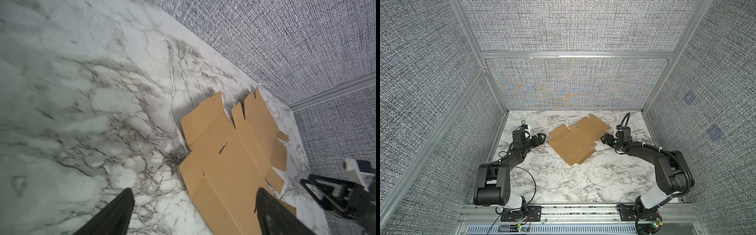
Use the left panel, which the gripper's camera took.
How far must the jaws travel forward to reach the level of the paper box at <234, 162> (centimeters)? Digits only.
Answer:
15.3
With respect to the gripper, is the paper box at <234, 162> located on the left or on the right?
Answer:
right
